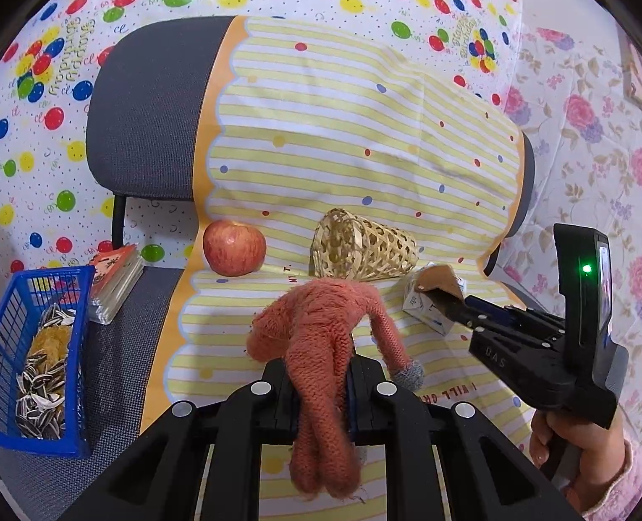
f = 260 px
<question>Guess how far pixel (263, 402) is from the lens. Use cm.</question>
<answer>Around 7.0cm.</answer>
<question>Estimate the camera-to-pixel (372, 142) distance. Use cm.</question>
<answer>Around 29.9cm.</answer>
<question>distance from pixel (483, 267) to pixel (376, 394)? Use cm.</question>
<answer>Around 55.8cm.</answer>
